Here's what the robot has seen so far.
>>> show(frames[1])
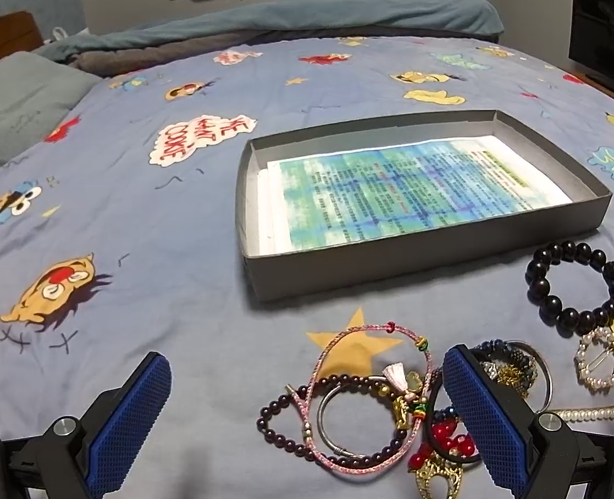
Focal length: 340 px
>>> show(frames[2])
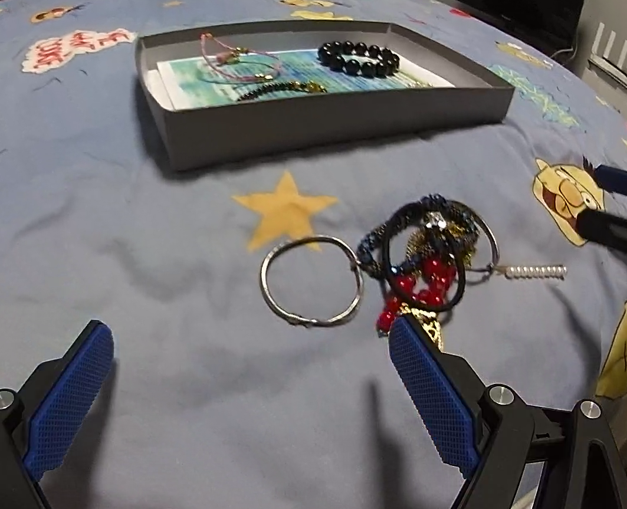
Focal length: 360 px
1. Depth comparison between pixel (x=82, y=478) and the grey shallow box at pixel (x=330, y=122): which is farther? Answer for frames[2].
the grey shallow box at pixel (x=330, y=122)
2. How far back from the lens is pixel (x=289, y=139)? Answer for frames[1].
33.3 cm
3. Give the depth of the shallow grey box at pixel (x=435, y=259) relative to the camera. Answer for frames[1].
20.1 cm
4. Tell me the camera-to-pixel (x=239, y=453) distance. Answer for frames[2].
11.0 cm
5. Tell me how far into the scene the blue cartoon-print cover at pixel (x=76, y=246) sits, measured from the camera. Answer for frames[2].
13.6 cm
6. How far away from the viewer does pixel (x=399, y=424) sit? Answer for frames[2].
12.8 cm
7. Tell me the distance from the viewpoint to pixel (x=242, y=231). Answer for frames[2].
16.5 cm
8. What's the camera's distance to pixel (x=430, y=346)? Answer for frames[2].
9.7 cm
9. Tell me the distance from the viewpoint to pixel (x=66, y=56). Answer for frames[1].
90.2 cm
